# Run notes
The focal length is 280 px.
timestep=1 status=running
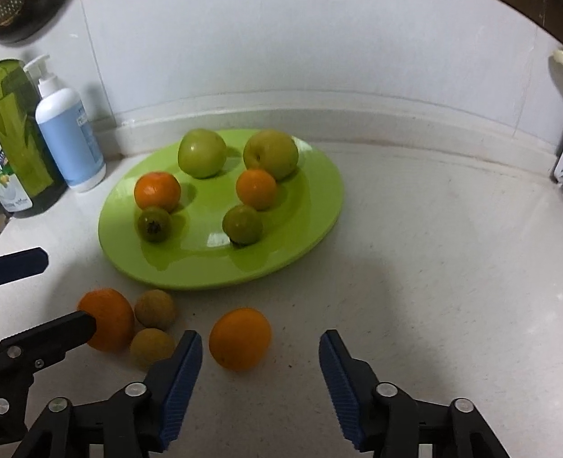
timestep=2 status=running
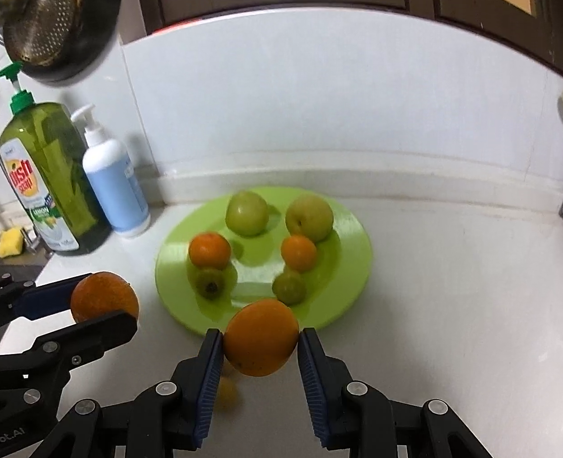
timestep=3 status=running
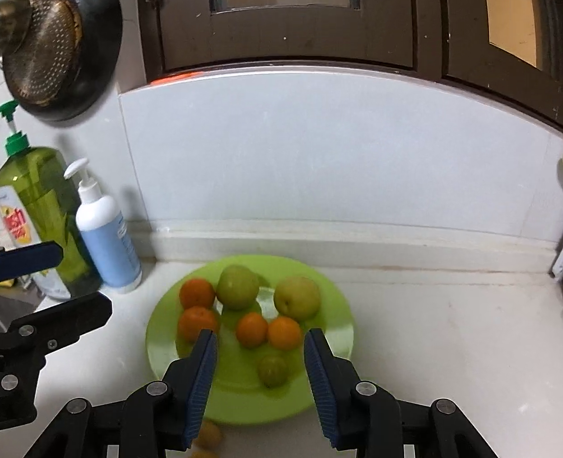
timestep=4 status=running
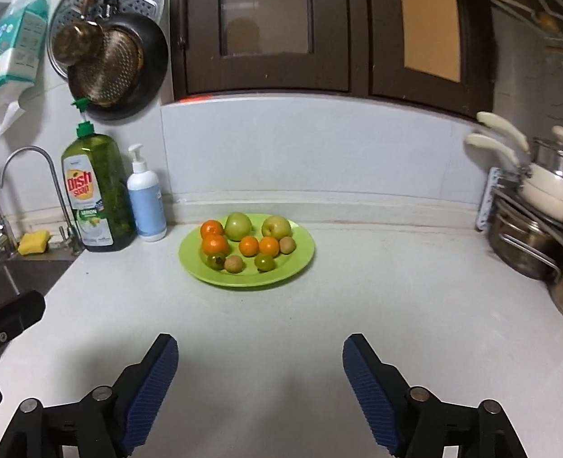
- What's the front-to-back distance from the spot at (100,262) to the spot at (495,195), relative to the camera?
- 70mm
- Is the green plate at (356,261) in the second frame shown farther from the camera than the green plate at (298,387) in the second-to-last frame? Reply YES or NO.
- YES
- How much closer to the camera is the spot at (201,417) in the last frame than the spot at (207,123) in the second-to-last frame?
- 88mm
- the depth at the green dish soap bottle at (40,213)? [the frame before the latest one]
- 235mm
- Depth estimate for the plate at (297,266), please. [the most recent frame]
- 401mm
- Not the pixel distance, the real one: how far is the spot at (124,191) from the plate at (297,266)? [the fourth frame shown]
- 345mm
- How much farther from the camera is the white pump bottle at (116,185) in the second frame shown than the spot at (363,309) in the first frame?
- 121mm
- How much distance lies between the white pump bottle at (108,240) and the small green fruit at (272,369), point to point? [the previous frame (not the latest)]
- 237mm
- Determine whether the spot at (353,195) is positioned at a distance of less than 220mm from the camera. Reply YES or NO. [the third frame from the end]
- NO
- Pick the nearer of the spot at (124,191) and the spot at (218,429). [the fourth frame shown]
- the spot at (218,429)
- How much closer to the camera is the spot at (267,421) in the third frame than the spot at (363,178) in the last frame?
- 363mm
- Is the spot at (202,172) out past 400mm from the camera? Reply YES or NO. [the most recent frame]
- YES
